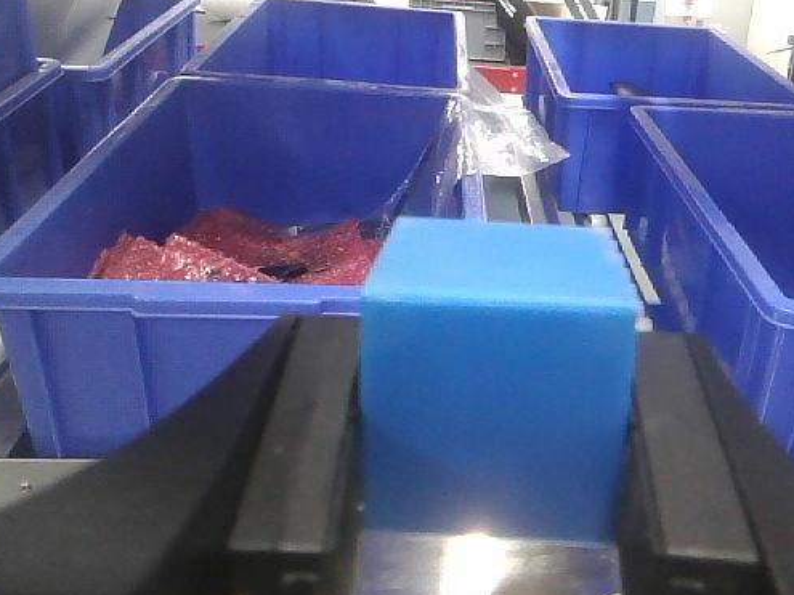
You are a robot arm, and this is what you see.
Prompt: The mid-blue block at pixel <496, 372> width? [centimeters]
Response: 3.3 cm

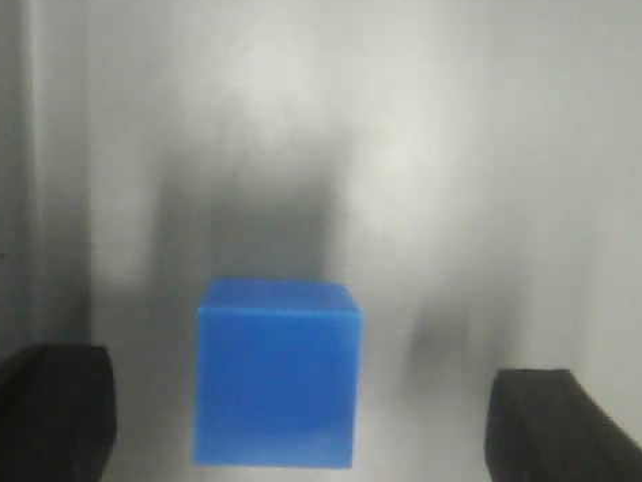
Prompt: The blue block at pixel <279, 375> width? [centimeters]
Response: 3.3 cm

